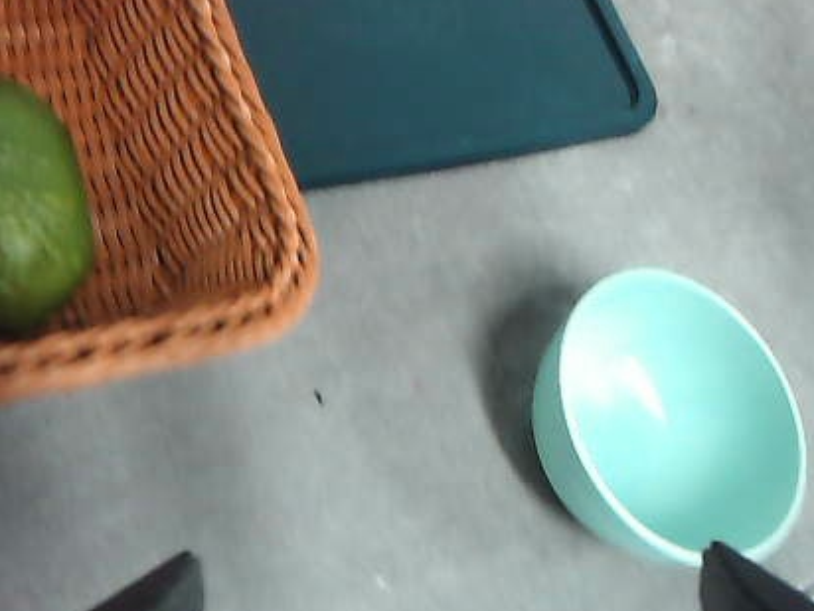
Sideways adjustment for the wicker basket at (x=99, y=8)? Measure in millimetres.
135 mm to the left.
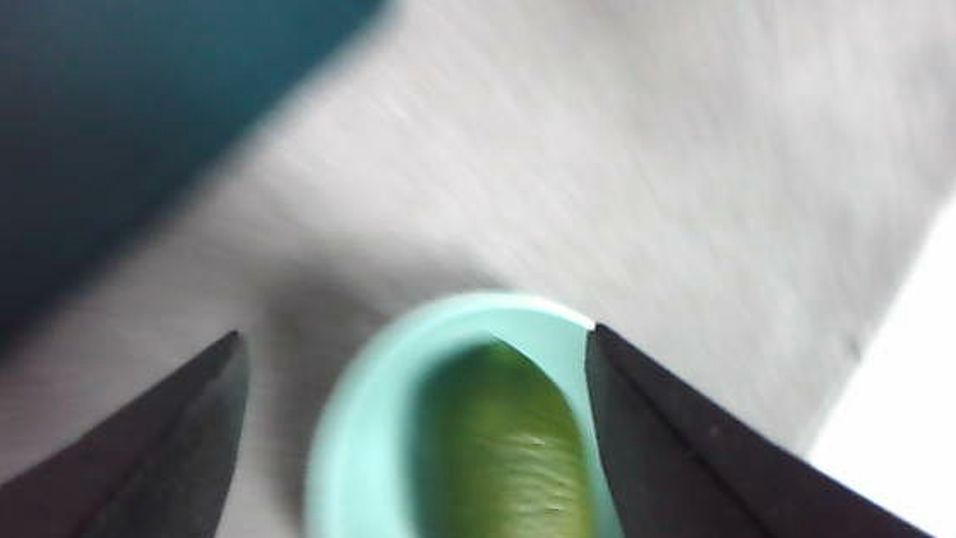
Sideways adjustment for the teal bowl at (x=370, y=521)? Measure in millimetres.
18 mm to the left.
